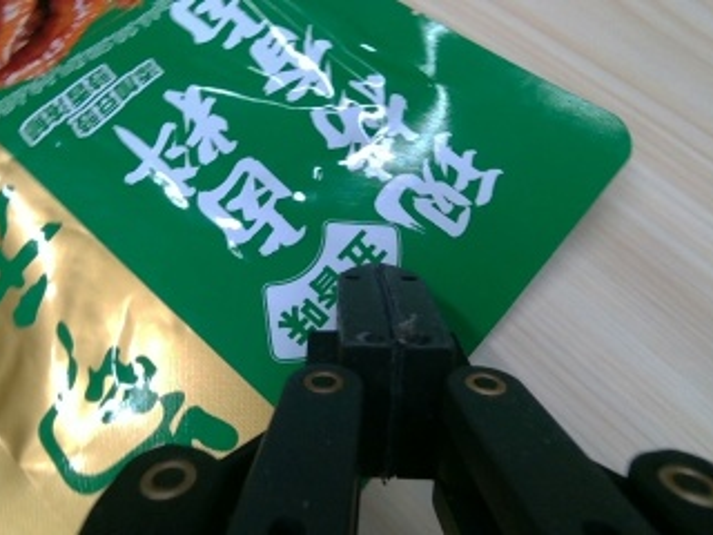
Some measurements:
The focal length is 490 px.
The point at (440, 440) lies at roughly 0.075 meters from the camera.
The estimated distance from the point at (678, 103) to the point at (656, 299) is 0.065 meters.
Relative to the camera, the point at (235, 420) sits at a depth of 0.108 meters.
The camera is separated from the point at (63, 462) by 0.120 meters.
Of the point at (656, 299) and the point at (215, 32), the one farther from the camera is the point at (215, 32).
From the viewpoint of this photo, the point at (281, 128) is 0.151 meters away.
